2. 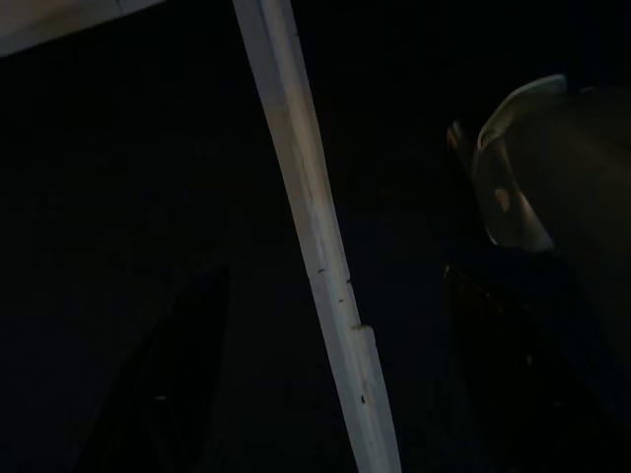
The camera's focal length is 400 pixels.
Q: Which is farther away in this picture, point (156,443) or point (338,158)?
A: point (338,158)
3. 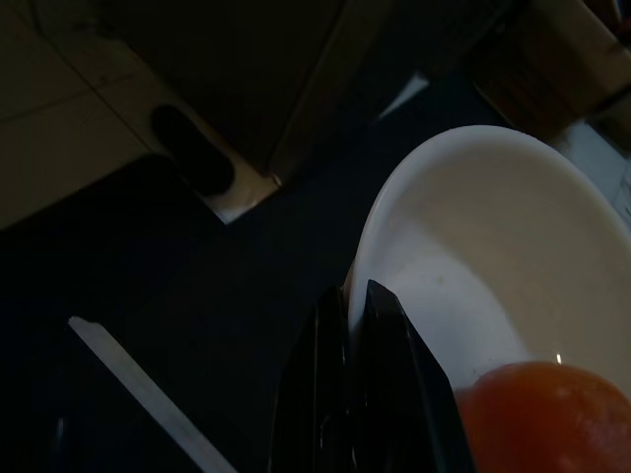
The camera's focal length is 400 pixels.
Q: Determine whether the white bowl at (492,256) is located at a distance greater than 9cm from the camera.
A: yep
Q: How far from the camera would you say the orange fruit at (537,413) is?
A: 11.1cm
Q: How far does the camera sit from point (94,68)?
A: 82.2cm
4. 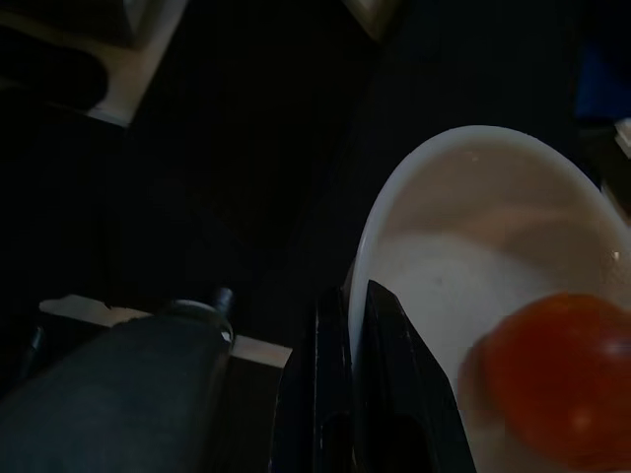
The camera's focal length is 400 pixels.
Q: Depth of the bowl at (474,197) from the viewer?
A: 13.5cm
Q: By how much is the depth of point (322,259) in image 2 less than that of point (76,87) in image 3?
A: 25.9cm
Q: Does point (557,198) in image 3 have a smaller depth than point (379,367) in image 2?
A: yep
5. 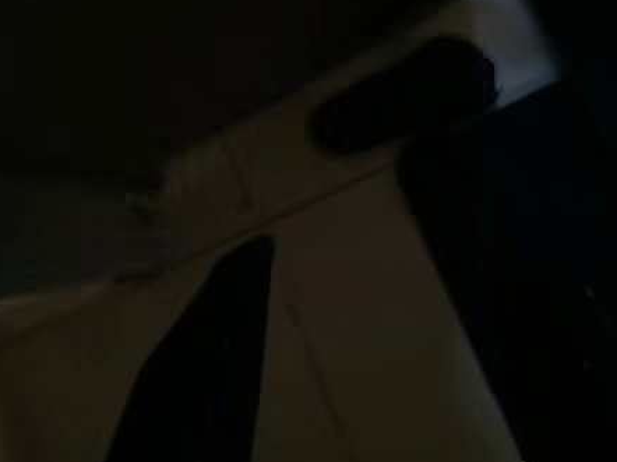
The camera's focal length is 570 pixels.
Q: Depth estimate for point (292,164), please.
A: 68.7cm
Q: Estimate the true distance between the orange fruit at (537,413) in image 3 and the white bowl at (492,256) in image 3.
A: 6.3cm
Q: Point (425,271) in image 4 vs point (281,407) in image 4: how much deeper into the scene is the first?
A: 6.5cm
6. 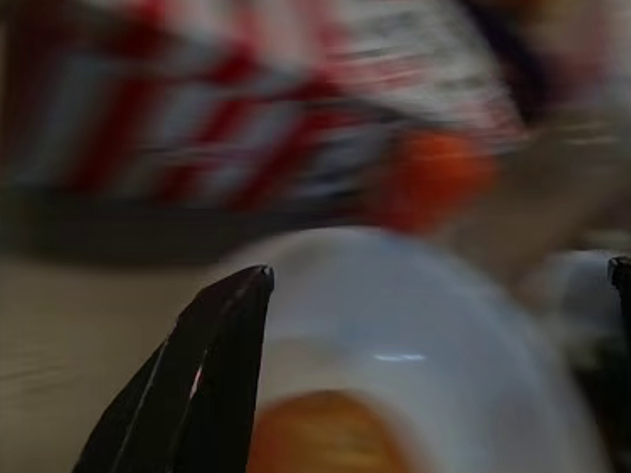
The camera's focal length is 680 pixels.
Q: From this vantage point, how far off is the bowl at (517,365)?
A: 25.6cm
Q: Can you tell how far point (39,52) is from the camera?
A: 20.9cm
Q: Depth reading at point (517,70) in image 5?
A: 59.8cm
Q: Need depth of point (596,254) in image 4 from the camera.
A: 13.7cm
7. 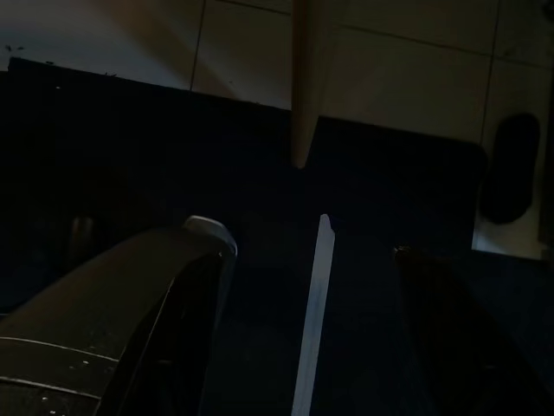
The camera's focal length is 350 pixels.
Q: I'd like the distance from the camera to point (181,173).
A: 61.9cm
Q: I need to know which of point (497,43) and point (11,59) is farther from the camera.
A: point (497,43)
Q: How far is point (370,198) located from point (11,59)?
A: 67.1cm
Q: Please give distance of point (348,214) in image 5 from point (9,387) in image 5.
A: 59.5cm
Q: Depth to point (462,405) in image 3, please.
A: 12.3cm
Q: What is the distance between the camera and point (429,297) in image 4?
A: 13.7cm
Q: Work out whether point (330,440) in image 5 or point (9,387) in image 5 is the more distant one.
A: point (9,387) in image 5
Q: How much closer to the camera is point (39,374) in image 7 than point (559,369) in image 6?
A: 18.6cm
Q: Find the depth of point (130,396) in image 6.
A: 7.8cm
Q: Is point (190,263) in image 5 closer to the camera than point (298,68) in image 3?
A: nope
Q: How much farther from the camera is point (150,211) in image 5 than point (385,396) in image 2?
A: 17.8cm
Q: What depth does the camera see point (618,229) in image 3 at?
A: 15.1cm
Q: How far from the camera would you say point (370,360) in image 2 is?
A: 56.7cm
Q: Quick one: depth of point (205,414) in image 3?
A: 62.8cm
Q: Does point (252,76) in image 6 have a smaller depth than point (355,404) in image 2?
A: yep
